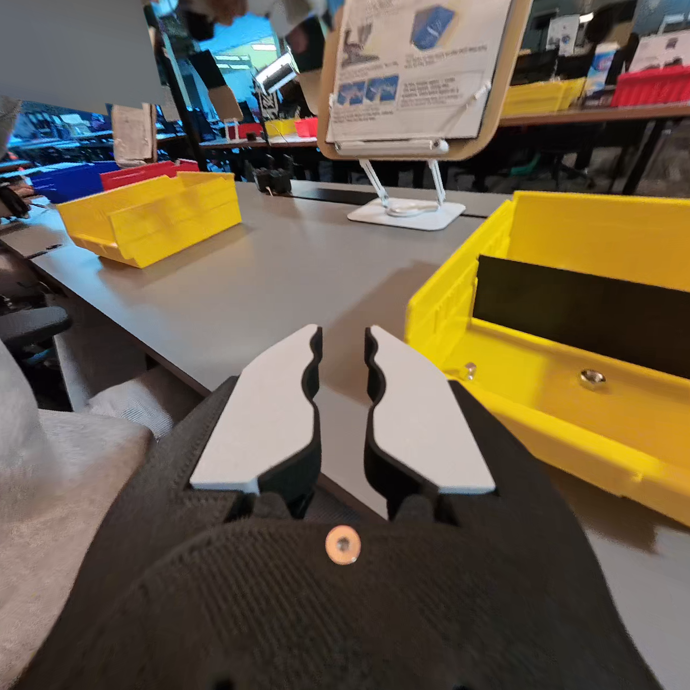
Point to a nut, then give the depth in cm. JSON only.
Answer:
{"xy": [592, 377], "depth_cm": 25.2}

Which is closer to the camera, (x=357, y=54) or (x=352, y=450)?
(x=352, y=450)

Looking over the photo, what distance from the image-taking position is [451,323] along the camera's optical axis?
0.275 meters

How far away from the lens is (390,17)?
18.37 inches

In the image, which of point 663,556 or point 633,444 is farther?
point 633,444

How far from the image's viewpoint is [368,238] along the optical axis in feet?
1.846

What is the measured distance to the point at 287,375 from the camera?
0.315 ft

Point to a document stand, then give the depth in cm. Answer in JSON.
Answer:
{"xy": [406, 212], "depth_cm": 62.2}

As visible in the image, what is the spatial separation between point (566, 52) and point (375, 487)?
15.816ft

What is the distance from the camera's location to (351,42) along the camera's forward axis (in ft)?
1.666

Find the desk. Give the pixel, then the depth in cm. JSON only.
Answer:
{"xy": [261, 284], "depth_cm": 46.2}

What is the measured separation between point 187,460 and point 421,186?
2516 mm

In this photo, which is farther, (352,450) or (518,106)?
(518,106)

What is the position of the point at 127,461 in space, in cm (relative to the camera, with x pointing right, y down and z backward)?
(-20.5, 10.9, -27.2)

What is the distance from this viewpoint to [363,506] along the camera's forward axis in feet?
0.662

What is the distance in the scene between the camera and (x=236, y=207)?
680mm

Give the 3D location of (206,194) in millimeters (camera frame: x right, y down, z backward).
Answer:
(-290, -314, -604)

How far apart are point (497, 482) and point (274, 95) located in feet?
10.382

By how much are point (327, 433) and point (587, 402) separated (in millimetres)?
216

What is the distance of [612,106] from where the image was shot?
128.1cm
